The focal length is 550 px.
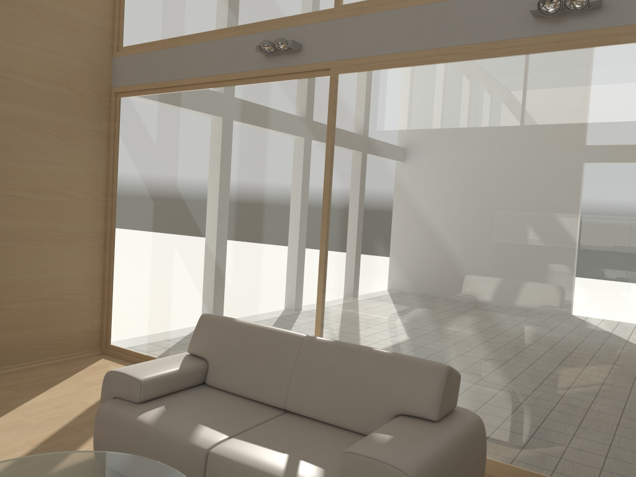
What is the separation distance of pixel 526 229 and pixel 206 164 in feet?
9.10

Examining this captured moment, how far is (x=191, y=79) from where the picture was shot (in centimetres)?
490

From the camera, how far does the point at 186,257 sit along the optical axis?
5001 millimetres

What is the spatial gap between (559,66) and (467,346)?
178 centimetres

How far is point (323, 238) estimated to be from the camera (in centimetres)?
413

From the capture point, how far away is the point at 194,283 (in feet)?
16.2

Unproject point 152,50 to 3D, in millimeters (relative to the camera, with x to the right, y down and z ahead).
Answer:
(-1560, -1771, 5192)

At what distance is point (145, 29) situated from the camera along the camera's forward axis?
17.4 ft

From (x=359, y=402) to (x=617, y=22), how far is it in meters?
2.51

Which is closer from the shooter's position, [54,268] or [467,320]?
[467,320]

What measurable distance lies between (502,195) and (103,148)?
156 inches

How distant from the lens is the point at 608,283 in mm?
3072

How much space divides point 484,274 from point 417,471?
155 centimetres

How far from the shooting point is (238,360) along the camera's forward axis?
3.42m

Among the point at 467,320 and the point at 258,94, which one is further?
the point at 258,94

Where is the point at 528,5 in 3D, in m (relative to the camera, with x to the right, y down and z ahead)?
(1.26, -1.39, 3.30)

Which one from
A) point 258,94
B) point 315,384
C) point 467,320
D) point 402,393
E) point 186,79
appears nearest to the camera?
point 402,393

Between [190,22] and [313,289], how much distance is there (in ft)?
8.78

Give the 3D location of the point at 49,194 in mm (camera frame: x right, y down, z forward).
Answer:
(-2480, -411, 5098)

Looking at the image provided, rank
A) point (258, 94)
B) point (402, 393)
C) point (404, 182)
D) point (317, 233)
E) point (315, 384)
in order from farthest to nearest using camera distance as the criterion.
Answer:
1. point (258, 94)
2. point (317, 233)
3. point (404, 182)
4. point (315, 384)
5. point (402, 393)

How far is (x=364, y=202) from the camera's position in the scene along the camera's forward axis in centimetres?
394

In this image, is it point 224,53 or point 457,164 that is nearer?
point 457,164

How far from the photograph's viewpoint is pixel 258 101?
178 inches
